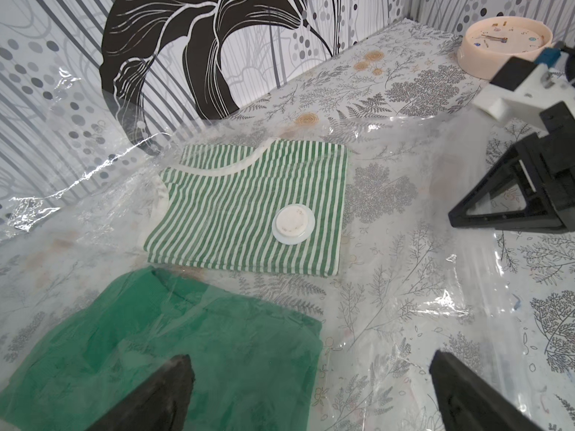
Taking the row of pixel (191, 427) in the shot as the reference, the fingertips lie above it.
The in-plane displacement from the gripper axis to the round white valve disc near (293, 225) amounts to 15 millimeters to the left and 58 millimeters down.
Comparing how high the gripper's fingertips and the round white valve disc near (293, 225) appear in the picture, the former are lower.
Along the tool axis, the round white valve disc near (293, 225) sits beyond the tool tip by 213 millimeters.
